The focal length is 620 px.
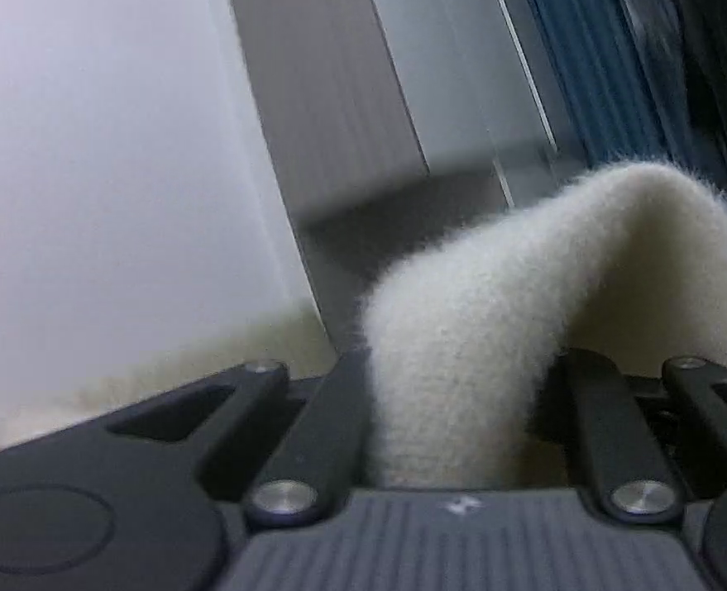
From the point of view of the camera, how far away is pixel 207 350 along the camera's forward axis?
1430 millimetres

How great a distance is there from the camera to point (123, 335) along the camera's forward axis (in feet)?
4.627

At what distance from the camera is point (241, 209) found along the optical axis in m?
1.754

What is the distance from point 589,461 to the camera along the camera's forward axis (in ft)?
0.216

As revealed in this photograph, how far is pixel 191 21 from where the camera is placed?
1.692 m

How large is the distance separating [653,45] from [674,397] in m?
2.353

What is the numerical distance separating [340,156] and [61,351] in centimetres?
84.8

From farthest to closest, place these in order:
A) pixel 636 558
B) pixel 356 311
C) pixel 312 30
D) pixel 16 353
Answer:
pixel 356 311 > pixel 312 30 > pixel 16 353 > pixel 636 558

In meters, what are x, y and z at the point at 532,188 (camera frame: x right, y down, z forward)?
(0.524, -0.328, 1.840)

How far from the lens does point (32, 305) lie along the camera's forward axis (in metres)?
1.246

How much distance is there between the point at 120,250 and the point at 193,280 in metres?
0.224

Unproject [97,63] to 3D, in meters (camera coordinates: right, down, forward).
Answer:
(-0.731, -0.573, 1.445)

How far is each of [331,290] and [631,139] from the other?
1.293 meters

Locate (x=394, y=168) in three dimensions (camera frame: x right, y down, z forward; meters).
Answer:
(0.074, -0.305, 1.454)

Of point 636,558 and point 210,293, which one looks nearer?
point 636,558

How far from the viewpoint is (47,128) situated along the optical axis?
1.325m

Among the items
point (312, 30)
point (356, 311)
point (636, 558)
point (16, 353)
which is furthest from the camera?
point (356, 311)

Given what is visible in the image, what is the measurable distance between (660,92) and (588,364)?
2.319 meters

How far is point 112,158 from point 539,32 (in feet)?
5.494

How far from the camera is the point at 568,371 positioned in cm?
9.3

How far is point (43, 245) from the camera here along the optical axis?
1290mm

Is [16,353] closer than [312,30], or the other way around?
[16,353]

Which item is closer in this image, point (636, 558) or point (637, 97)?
point (636, 558)
